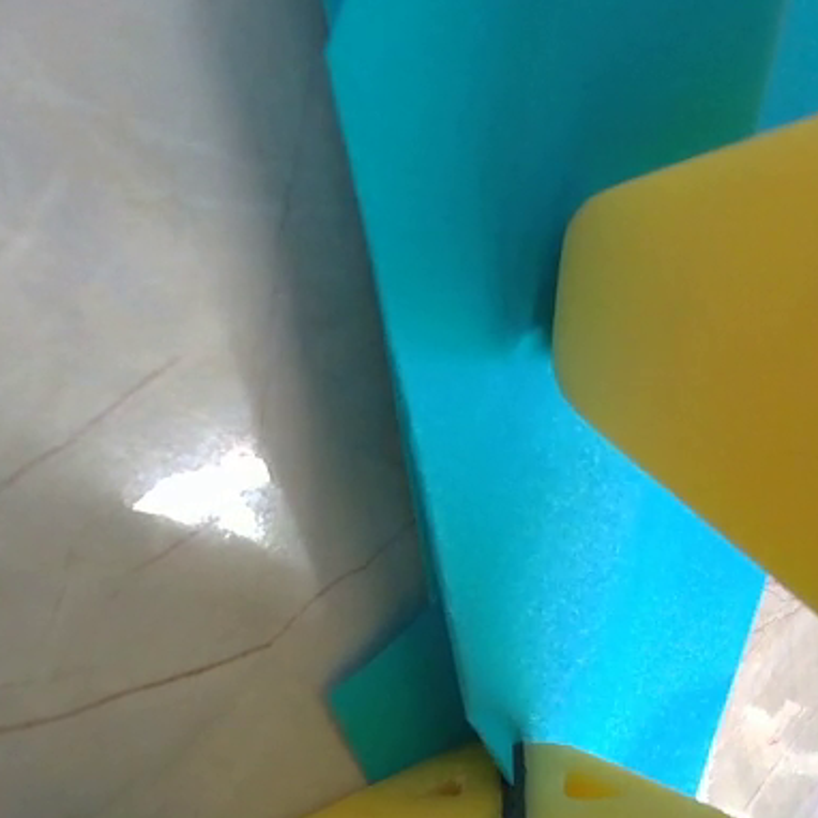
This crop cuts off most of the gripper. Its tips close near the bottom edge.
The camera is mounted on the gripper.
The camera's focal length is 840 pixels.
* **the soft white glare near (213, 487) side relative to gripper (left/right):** left
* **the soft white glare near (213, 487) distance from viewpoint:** 6 centimeters
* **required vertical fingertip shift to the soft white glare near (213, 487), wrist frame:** up 5 centimeters
